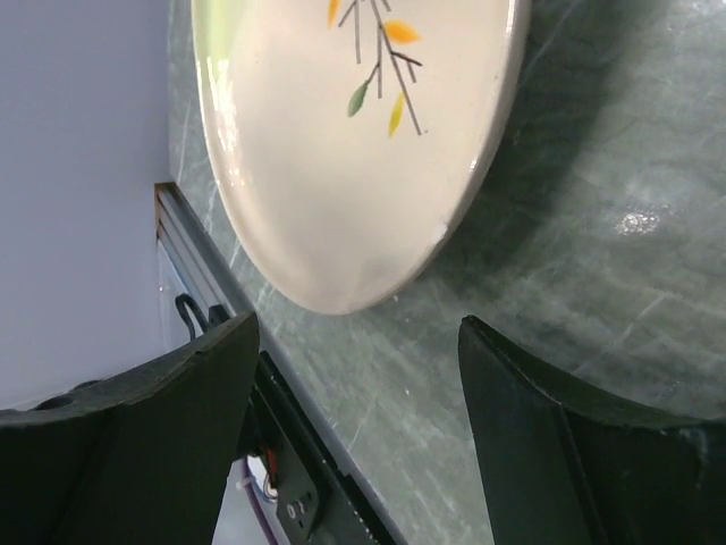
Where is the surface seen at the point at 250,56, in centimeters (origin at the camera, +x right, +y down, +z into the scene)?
(-5.6, -9.9, 20.5)

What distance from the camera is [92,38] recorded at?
1.275ft

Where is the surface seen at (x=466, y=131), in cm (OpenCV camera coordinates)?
(2.4, -3.5, 11.2)

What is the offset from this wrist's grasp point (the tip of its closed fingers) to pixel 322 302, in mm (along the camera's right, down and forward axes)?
(-15, -5, 33)

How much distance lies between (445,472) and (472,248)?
104 millimetres

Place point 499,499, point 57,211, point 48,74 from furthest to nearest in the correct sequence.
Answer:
point 57,211, point 48,74, point 499,499

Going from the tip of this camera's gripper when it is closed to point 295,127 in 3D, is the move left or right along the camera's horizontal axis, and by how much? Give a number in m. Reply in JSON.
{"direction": "left", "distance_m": 0.026}

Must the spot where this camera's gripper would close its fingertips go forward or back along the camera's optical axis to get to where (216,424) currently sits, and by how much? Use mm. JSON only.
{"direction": "back", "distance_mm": 39}

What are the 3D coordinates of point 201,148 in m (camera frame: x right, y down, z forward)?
(-0.144, -0.103, 0.375)

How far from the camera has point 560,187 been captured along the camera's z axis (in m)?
0.13

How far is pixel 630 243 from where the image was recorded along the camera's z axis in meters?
0.12

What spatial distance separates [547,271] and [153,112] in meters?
0.45

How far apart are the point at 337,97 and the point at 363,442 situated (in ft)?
0.60

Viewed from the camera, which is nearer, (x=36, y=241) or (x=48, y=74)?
(x=48, y=74)

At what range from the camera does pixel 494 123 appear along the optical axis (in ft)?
0.33

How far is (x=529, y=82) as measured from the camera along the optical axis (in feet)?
0.43

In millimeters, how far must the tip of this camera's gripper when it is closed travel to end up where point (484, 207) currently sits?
59

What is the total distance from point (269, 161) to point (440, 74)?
114mm

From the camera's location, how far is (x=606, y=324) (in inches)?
4.95

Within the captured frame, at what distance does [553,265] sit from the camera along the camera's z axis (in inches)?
5.33

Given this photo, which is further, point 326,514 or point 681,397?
point 326,514

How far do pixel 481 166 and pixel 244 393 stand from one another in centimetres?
9.4

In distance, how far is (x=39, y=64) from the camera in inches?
14.91

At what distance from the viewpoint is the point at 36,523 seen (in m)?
0.06

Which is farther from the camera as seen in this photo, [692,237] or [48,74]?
[48,74]

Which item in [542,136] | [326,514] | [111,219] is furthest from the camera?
[111,219]
